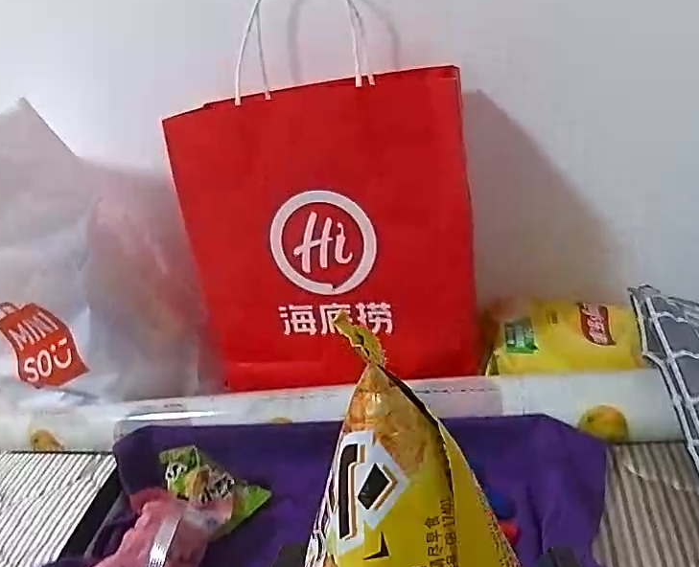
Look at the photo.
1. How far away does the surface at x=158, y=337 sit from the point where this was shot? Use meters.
0.514 meters
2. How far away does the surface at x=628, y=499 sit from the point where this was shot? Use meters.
0.352 meters
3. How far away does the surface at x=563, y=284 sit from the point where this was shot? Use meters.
0.539 meters
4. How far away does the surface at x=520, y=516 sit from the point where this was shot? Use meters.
0.344 meters
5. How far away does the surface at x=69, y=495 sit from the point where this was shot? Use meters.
0.451 meters
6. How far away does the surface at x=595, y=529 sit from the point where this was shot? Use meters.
0.314 meters
